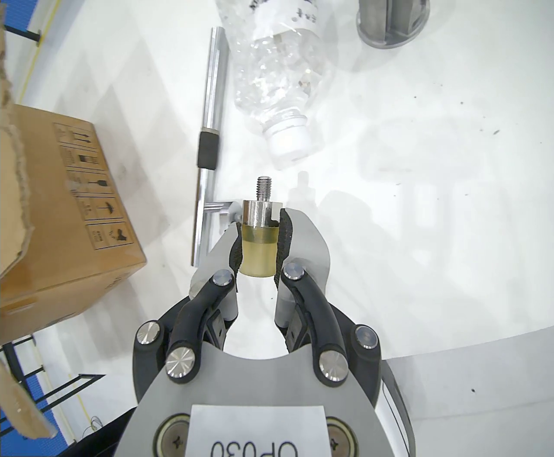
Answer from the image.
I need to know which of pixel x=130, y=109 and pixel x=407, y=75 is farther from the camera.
Pixel x=130, y=109.
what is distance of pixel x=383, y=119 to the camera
14.0 cm.
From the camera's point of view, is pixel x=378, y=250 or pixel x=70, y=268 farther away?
Pixel x=70, y=268.
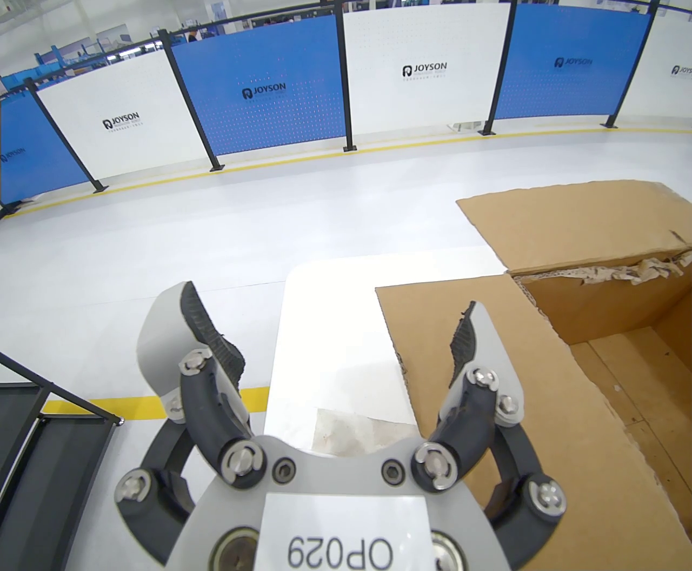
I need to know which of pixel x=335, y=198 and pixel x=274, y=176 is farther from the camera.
Pixel x=274, y=176.
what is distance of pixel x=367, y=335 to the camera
39.0 cm.
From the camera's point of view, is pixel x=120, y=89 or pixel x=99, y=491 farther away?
Pixel x=120, y=89.
